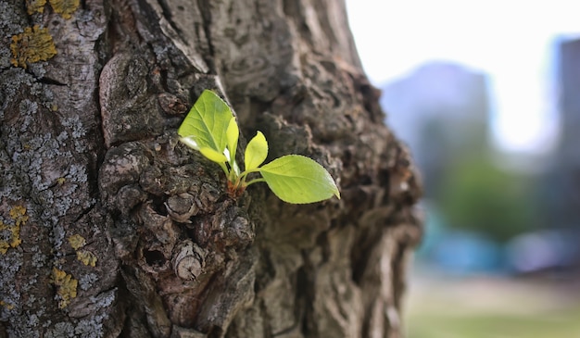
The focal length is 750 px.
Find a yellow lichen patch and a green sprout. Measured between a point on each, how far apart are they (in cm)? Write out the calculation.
Yellow lichen patch: pixel (31, 46), depth ≈ 35.9 cm
Green sprout: pixel (223, 147), depth ≈ 34.1 cm
Gap in the image plane ≈ 10.5 cm
Depth gap = 35.9 - 34.1 = 1.8 cm
Straight-line distance = √(gap in the image plane² + depth gap²) = √(10.5² + 1.8²) = 10.7 cm
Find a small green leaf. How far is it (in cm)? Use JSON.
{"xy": [298, 180], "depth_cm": 34.0}
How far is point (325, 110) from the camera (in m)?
0.42
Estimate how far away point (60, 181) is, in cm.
34.8
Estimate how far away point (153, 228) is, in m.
0.34
